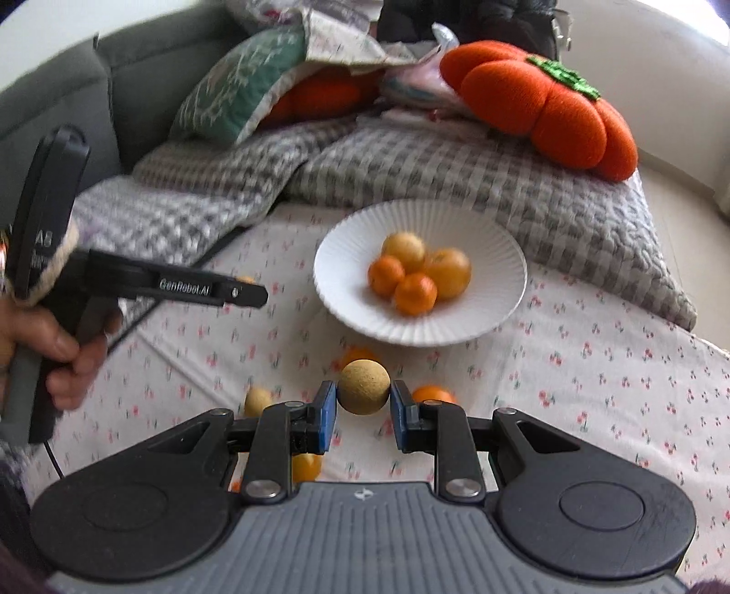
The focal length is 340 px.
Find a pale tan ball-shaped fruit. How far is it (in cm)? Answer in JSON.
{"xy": [364, 386], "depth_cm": 13.5}
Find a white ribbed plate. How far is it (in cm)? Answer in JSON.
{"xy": [484, 238], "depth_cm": 35.4}
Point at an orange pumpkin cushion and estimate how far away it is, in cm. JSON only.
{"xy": [543, 105], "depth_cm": 35.1}
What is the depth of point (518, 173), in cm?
38.8
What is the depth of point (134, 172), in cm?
65.1
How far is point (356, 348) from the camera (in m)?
0.288
